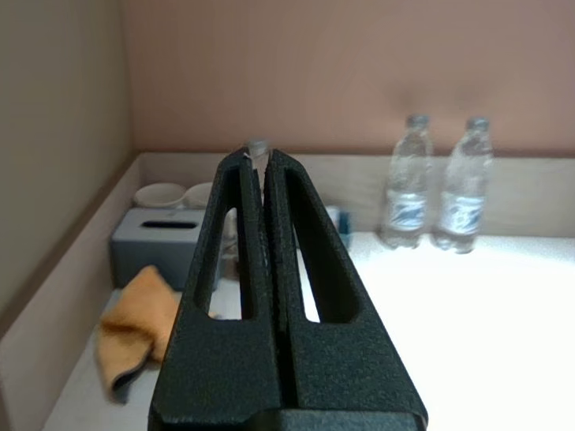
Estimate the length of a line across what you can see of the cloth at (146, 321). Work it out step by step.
True size: about 14.4 cm
Endpoints: (98, 369), (176, 292)
Size in the image = sqrt((176 - 98)^2 + (369 - 292)^2) = 110 px
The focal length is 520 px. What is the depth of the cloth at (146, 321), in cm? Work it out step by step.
Depth = focal length * true size / size in the image = 520 * 14.4 / 110 = 68.1 cm
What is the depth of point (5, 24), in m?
0.493
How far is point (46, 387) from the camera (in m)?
0.581
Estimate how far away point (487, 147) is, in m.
0.810
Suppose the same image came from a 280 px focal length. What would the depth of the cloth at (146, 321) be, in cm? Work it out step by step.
Depth = focal length * true size / size in the image = 280 * 14.4 / 110 = 36.7 cm
